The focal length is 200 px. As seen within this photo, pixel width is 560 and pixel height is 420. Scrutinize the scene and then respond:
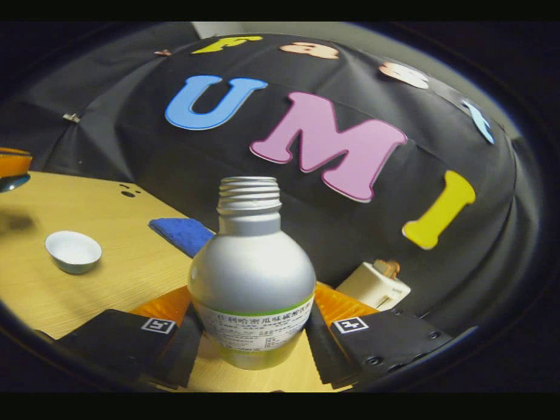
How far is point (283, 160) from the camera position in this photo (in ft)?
1.637

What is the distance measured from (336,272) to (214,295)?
0.556 m

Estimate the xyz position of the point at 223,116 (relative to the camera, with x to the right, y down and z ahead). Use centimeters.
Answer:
(-15.0, -30.3, 47.1)

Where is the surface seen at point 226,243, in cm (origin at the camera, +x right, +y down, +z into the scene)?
(-2.3, 1.7, 8.1)

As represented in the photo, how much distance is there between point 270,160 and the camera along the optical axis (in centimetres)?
50.4

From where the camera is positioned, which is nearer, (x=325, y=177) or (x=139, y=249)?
(x=139, y=249)

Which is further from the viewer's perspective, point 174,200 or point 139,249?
point 174,200

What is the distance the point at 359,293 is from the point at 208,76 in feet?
2.794

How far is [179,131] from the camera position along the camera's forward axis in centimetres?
46.2

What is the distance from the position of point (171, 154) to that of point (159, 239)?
300 millimetres

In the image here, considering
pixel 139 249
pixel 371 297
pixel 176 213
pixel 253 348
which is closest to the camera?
pixel 253 348

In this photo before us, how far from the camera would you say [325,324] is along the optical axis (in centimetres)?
7.6

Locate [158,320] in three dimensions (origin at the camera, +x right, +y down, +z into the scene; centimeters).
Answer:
(-5.3, 5.8, 6.1)

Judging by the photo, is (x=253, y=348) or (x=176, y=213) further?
(x=176, y=213)

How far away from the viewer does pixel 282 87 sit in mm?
458

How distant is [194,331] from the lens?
0.071m

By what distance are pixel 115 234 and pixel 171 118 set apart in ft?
1.412

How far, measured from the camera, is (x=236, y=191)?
0.083m

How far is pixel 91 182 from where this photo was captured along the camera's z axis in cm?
40.6

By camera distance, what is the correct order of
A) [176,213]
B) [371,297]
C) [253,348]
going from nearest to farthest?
1. [253,348]
2. [371,297]
3. [176,213]

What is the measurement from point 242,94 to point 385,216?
565 mm

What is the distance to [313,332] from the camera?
7.9 centimetres

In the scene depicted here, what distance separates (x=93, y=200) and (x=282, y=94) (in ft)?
2.087
